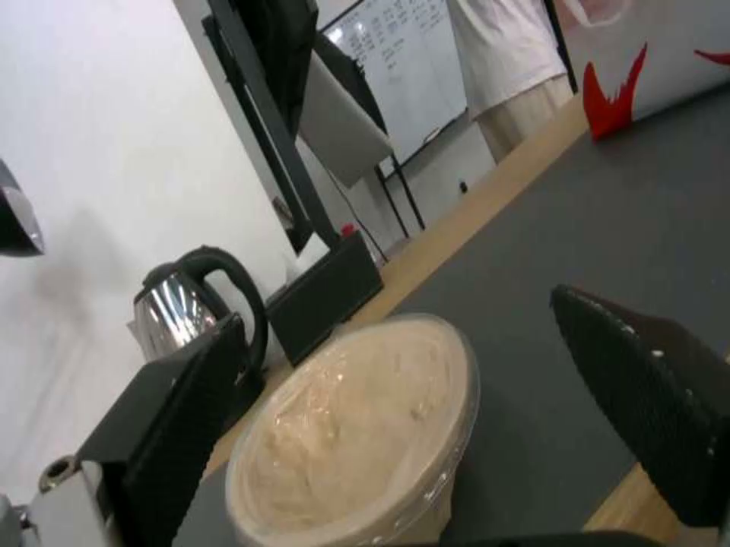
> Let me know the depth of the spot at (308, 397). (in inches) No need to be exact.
Depth: 12 in.
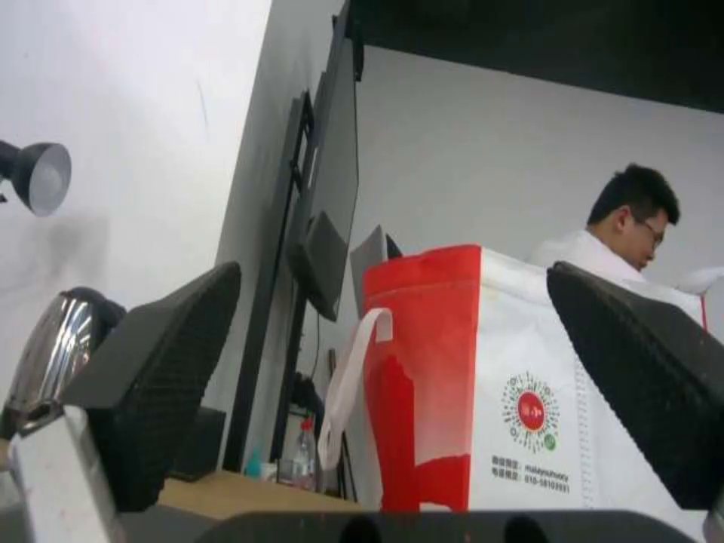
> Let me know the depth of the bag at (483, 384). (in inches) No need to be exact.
Depth: 12 in.
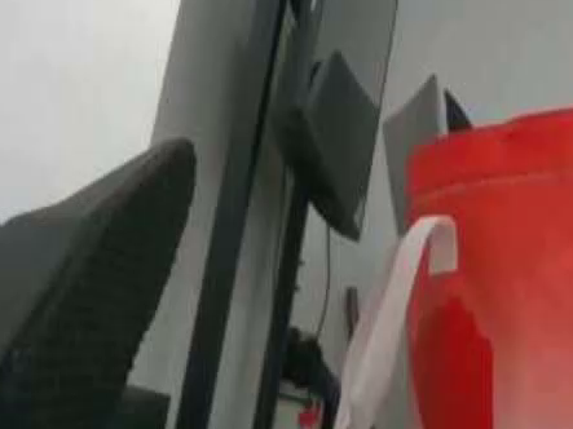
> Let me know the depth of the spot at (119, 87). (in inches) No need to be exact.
Depth: 40 in.
